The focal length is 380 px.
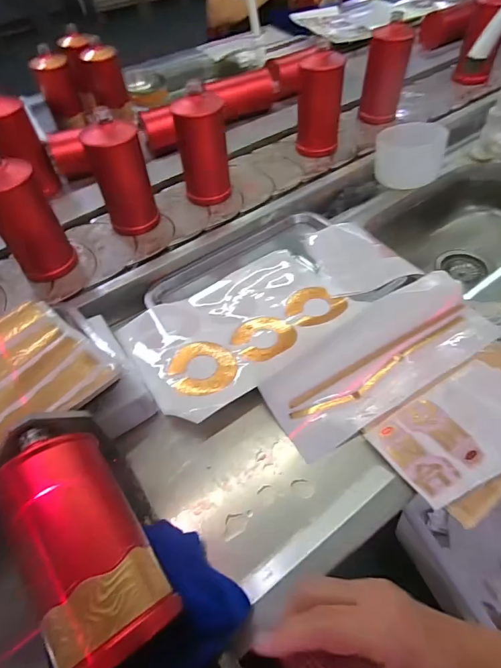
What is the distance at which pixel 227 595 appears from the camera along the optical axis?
314mm

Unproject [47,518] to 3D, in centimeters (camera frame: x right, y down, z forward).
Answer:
(-14.9, 13.6, 27.5)

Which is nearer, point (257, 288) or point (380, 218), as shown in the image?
point (257, 288)

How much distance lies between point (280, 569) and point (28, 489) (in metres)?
0.233

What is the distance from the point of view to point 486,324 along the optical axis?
502 mm

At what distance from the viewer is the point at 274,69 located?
91.3cm

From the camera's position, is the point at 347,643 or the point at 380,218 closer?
the point at 347,643

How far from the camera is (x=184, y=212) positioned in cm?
71.3

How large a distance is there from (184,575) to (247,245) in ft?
1.676

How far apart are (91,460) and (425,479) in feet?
1.057

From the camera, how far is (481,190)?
0.829 m

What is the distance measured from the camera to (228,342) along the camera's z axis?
525 mm

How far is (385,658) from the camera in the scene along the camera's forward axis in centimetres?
20.2

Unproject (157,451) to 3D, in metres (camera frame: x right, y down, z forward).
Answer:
(-0.110, 0.139, 0.446)

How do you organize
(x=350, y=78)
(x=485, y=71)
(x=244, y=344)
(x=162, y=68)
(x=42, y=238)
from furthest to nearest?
1. (x=162, y=68)
2. (x=350, y=78)
3. (x=485, y=71)
4. (x=42, y=238)
5. (x=244, y=344)

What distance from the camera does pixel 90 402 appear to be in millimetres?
418

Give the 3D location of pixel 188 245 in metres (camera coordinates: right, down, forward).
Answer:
(-0.108, -0.154, 0.659)

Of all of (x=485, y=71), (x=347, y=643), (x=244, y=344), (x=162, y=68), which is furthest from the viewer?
(x=162, y=68)

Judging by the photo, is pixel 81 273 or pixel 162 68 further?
pixel 162 68

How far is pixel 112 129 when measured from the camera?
0.572 meters

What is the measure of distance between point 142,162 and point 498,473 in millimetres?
646

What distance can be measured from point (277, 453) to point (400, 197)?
0.568 m

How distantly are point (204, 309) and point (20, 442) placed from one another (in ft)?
1.034
